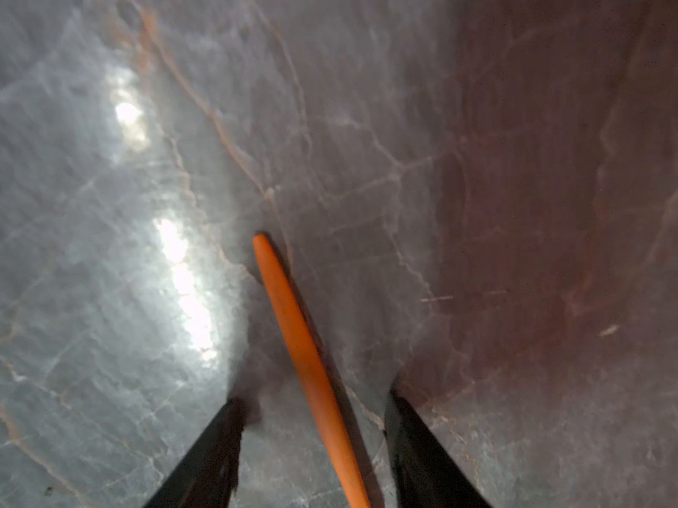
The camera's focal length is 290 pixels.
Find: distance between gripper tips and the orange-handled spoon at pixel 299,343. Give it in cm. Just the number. 3.1
